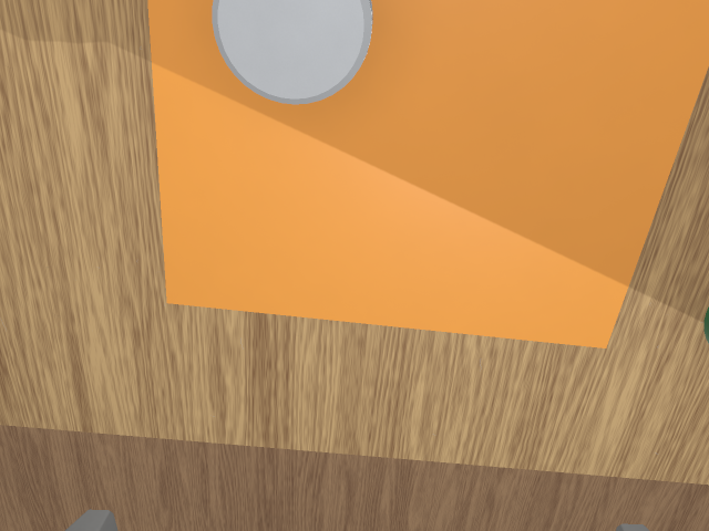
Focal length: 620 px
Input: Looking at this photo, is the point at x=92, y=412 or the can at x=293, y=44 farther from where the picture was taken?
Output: The point at x=92, y=412.
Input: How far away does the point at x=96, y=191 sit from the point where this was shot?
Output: 415 millimeters.
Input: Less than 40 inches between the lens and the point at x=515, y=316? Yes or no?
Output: Yes.
